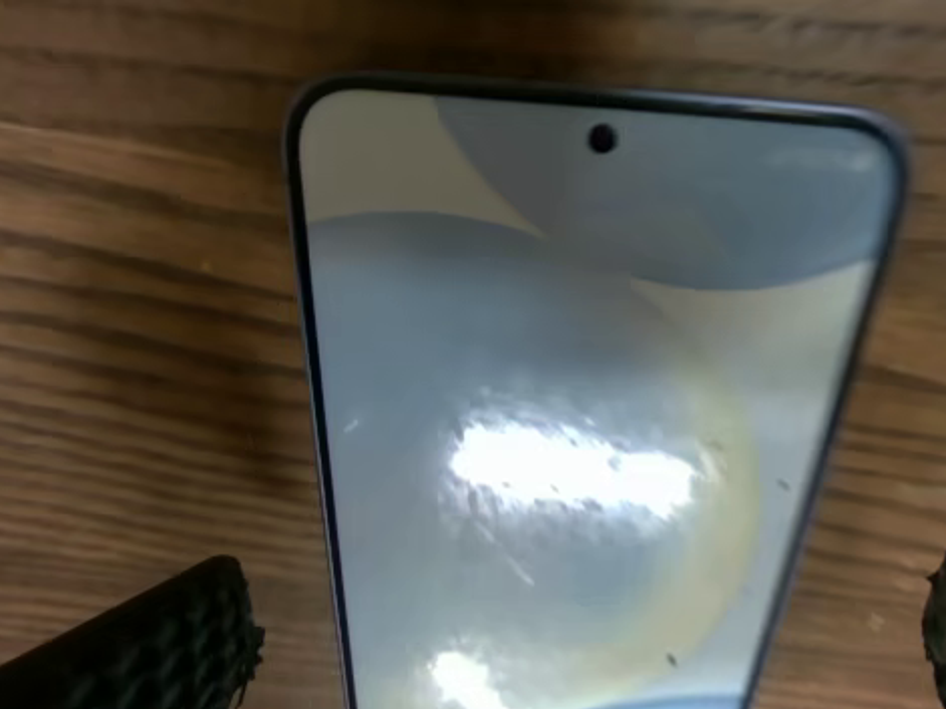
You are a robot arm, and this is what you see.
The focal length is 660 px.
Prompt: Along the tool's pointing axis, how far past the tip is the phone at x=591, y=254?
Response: 1.6 cm from the fingertips.

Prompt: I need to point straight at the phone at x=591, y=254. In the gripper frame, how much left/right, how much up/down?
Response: It's 0.4 cm right and 4.6 cm up in the gripper's frame.

